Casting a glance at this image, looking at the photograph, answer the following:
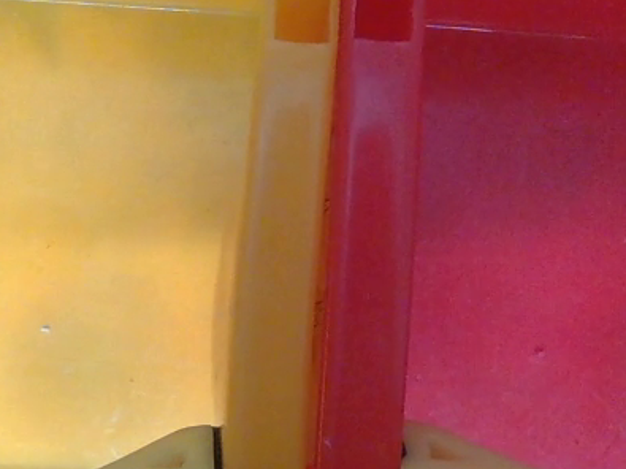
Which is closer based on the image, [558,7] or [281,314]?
[281,314]

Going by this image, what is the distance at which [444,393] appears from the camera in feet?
0.497

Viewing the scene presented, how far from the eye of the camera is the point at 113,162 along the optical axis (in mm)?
146

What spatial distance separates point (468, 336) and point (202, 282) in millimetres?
66

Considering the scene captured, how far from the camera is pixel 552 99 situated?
154 millimetres

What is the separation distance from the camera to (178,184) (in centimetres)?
14.7

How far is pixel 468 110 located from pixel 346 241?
0.326 ft

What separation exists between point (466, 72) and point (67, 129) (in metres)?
0.097

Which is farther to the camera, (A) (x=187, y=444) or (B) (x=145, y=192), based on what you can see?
(B) (x=145, y=192)

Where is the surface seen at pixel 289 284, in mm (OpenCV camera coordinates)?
(-3, 5, 65)

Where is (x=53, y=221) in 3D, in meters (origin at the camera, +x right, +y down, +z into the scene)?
(-0.062, -0.003, 0.145)

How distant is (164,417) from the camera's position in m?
0.147

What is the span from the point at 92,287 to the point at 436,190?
0.086 metres

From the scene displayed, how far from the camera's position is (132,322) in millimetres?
147

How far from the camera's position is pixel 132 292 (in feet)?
0.481

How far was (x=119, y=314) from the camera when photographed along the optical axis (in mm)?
147

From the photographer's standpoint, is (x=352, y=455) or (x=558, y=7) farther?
(x=558, y=7)

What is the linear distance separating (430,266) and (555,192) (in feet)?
0.120

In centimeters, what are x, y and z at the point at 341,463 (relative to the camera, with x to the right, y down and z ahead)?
(0.3, 2.3, 6.3)

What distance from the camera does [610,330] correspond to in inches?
6.18
